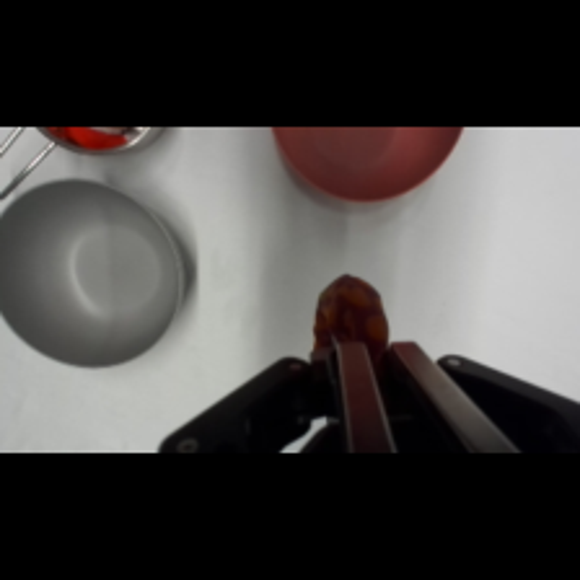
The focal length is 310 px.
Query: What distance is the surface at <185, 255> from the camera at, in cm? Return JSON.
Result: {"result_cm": 34.6}
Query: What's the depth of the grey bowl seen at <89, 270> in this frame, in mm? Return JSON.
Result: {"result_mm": 343}
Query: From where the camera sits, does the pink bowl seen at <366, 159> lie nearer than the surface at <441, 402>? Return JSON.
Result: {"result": false}
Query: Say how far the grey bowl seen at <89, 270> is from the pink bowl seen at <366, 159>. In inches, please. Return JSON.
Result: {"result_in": 12.7}
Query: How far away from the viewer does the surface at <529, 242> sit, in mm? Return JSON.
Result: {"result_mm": 356}
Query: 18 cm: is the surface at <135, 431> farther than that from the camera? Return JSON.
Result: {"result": true}
